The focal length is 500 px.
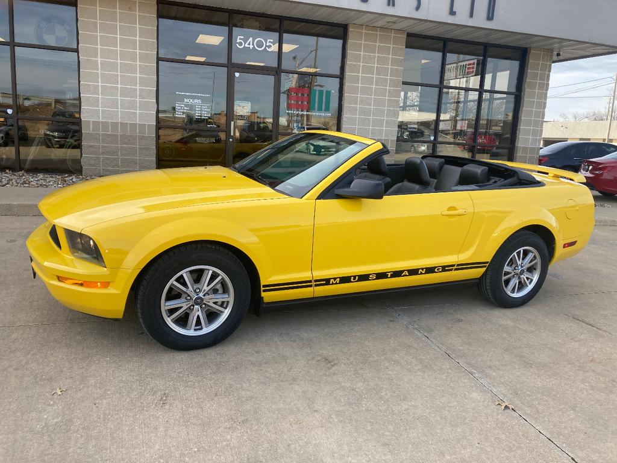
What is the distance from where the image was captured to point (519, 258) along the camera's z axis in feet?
15.2

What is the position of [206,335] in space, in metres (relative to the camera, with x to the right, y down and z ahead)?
(-0.71, 0.73, 3.49)

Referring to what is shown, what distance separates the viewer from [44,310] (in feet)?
13.1

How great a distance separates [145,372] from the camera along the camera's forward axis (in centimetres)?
316

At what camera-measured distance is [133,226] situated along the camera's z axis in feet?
10.4

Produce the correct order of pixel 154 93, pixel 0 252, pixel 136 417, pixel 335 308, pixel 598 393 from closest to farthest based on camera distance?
1. pixel 136 417
2. pixel 598 393
3. pixel 335 308
4. pixel 0 252
5. pixel 154 93

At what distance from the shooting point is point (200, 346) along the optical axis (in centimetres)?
348

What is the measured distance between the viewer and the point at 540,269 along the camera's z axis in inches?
187

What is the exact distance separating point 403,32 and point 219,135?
499cm

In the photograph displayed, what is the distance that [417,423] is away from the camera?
279cm

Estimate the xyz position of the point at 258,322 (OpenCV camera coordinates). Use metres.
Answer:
(-0.41, 0.74, 4.06)

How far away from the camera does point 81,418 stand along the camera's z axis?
266 cm

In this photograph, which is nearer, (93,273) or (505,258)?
(93,273)

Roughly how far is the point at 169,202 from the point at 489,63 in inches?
479

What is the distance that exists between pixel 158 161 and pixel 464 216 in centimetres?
811

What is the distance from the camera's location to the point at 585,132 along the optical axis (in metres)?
66.5

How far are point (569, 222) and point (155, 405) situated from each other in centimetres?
410

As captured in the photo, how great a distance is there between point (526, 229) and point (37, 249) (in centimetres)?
410

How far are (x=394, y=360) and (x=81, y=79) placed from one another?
9154 millimetres

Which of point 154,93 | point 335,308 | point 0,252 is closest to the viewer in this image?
point 335,308

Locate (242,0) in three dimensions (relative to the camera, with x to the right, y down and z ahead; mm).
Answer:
(-1324, -4638, 9977)

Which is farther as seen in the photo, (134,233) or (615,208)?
(615,208)
